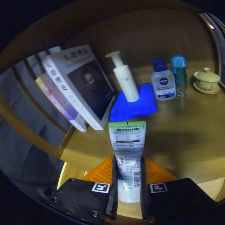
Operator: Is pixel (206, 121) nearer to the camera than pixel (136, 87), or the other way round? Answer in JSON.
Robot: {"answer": "pixel (206, 121)"}
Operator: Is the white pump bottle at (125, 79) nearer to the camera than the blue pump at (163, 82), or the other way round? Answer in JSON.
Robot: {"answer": "blue pump"}
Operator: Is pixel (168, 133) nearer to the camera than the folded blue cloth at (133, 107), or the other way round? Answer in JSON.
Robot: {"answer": "pixel (168, 133)"}
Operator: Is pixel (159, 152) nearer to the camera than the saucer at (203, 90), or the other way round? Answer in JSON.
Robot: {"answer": "pixel (159, 152)"}
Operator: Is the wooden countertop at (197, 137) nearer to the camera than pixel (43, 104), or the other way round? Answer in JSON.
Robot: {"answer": "wooden countertop at (197, 137)"}
